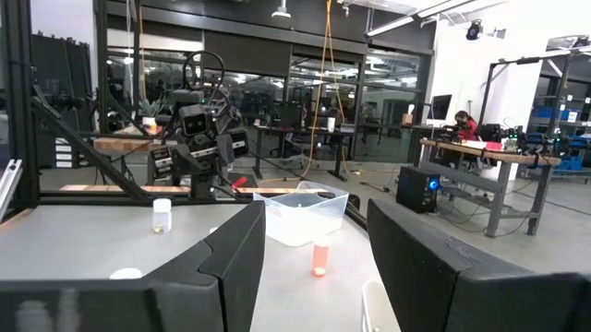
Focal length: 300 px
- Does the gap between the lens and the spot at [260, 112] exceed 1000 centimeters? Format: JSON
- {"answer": false}
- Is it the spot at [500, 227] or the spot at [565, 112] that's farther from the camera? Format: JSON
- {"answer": "spot at [565, 112]"}
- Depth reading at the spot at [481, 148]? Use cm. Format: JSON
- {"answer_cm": 317}
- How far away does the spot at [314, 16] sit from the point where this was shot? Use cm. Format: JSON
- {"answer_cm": 460}
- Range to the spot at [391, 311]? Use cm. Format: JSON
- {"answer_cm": 34}
